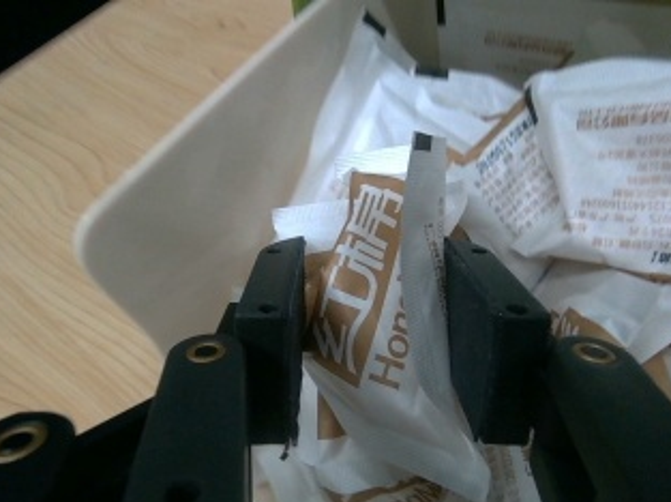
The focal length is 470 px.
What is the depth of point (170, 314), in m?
0.11
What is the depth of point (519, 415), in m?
0.07
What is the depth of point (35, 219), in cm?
26.5
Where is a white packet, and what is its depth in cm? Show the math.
Location: (659, 127)
Edge pixels: (648, 273), (661, 58)
Apparent size = sqrt((661 - 648)^2 + (273 - 58)^2) = 215 px
Real size ≈ 4.5 cm
Depth = focal length * real size / apparent size = 470 * 4.5 / 215 = 9.8 cm
